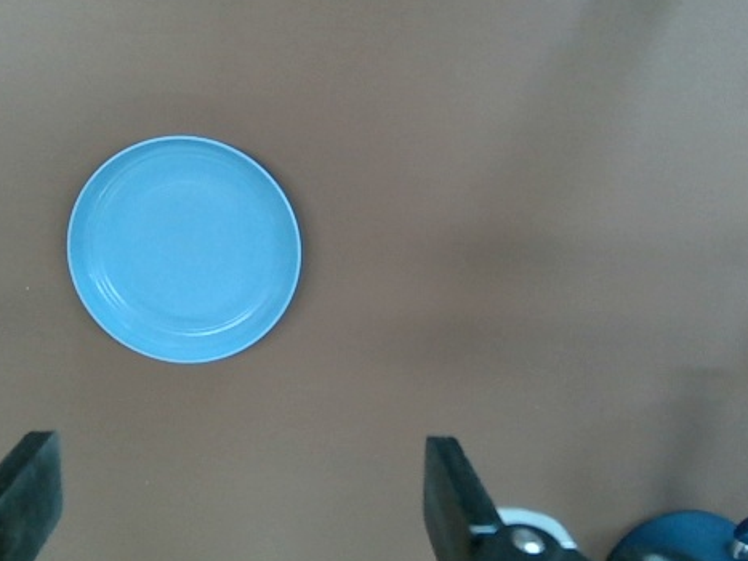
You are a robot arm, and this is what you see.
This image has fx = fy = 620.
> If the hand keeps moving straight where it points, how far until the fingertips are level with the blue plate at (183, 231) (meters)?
0.383 m.
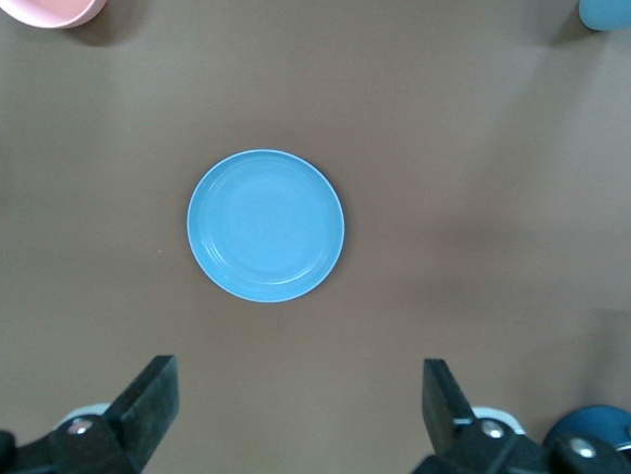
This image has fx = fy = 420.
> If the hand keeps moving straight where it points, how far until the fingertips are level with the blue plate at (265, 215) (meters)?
0.385 m.
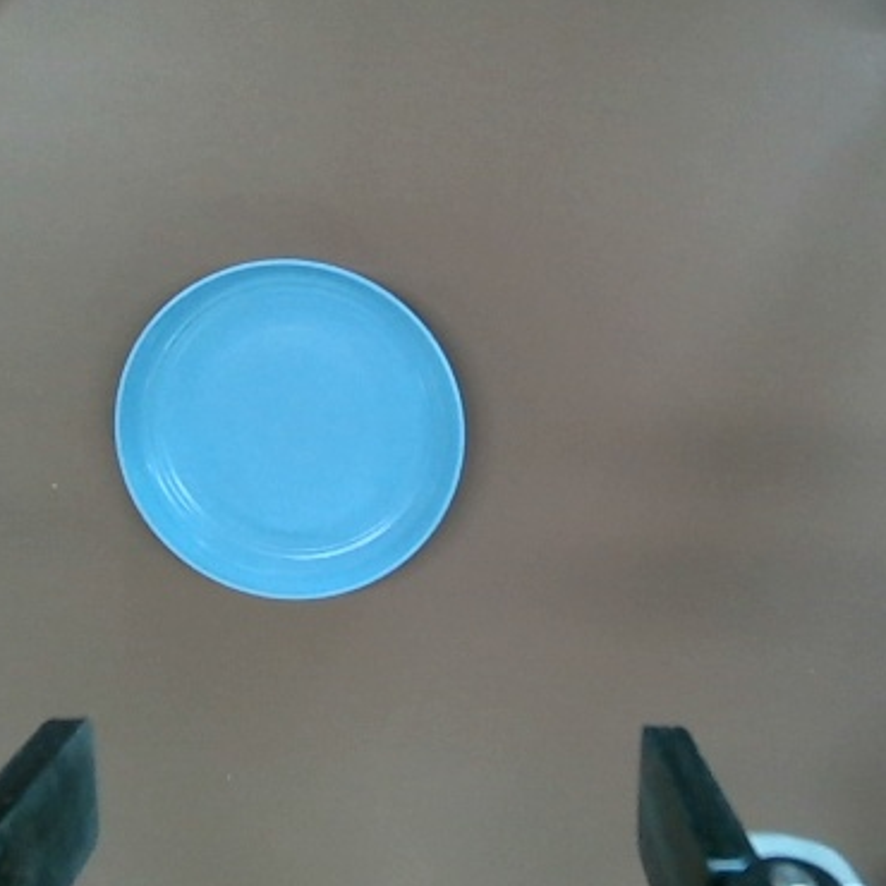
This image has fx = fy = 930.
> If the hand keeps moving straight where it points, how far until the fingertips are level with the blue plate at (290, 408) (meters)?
0.384 m.
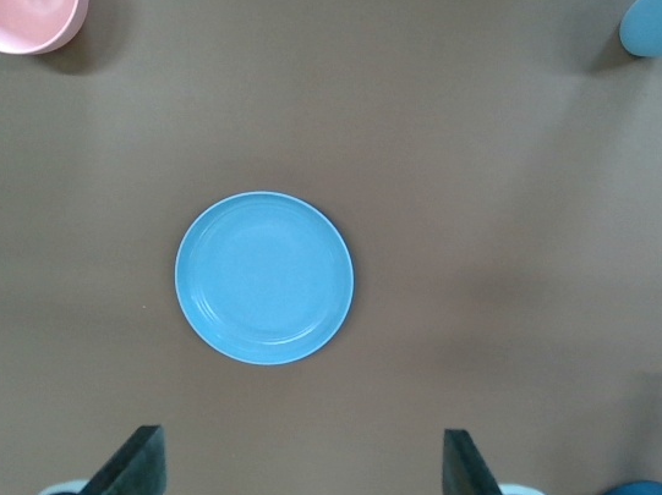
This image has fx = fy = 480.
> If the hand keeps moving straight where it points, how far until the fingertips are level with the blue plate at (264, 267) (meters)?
0.385 m.
